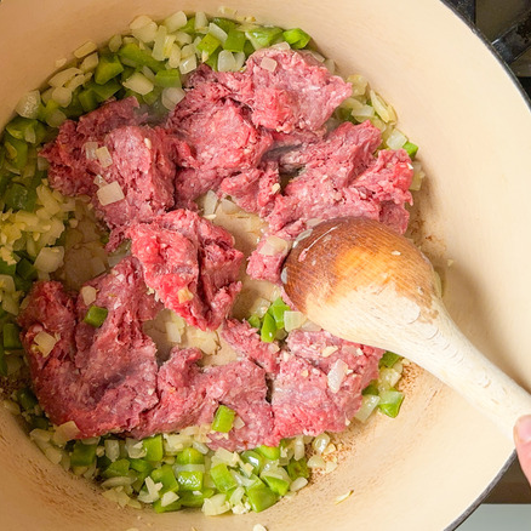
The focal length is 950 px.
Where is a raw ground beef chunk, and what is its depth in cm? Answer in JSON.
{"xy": [96, 355], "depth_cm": 45.3}
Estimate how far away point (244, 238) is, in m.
0.482
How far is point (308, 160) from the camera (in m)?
0.476
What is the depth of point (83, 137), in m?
0.461
